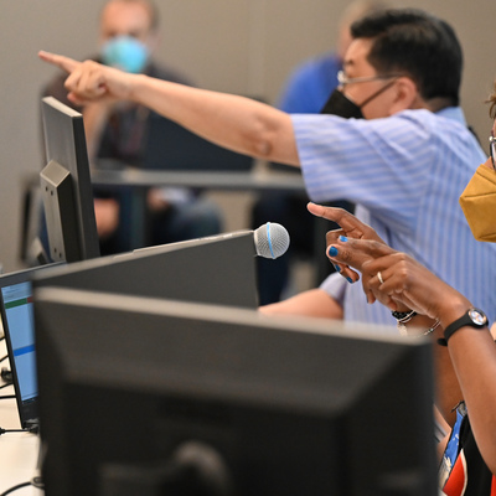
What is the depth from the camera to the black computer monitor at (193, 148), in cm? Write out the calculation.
Edge pixels: (145, 143), (254, 160)
Actual size across the view ≈ 36.6 cm
Size in pixels = sqrt((254 - 145)^2 + (160 - 143)^2) = 110 px
Focal length ≈ 2630 px
Distance = focal length * actual size / size in pixels = 2630 * 36.6 / 110 = 875.1 cm
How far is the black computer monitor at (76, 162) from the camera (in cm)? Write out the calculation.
Edge pixels: (54, 98), (75, 261)
Actual size across the view ≈ 24.9 cm
Size in pixels = sqrt((75 - 54)^2 + (261 - 98)^2) = 164 px
Distance = focal length * actual size / size in pixels = 2630 * 24.9 / 164 = 399.3 cm
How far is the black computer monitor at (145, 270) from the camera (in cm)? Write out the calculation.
Edge pixels: (32, 277), (256, 277)
Actual size across the view ≈ 29.9 cm
Size in pixels = 256 - 32 = 224 px
Distance = focal length * actual size / size in pixels = 2630 * 29.9 / 224 = 351.1 cm
